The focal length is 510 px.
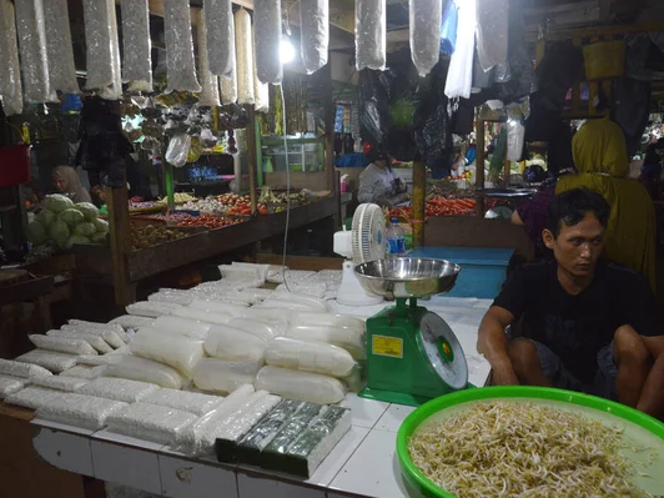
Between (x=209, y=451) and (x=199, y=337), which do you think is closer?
(x=209, y=451)

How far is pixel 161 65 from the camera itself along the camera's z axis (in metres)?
5.30

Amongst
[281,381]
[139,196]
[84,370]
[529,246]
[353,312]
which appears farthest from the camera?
[139,196]

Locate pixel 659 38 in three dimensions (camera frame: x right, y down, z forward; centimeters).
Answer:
(439, -282, 680)

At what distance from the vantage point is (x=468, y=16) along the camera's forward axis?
110 inches

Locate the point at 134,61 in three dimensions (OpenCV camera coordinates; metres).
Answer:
(-0.97, -0.92, 2.51)

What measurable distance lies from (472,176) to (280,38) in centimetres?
973

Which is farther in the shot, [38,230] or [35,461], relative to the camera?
[38,230]

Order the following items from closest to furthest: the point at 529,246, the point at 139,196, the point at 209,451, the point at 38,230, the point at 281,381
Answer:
the point at 209,451
the point at 281,381
the point at 529,246
the point at 38,230
the point at 139,196

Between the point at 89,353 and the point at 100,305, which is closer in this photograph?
the point at 89,353

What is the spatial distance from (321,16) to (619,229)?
249cm

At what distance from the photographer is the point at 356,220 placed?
2935mm

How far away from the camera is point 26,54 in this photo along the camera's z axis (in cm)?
261

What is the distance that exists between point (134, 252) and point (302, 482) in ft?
11.0

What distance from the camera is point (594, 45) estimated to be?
4498 mm

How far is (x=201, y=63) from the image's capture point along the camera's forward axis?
3217 millimetres

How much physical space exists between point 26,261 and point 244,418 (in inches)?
162

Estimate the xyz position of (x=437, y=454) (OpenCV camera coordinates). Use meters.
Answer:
(0.32, 0.62, 1.54)

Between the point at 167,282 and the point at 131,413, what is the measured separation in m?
3.43

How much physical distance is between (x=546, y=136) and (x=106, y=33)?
441 cm

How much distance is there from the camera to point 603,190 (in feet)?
11.3

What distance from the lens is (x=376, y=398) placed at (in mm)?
2089

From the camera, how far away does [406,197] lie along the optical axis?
8522 mm
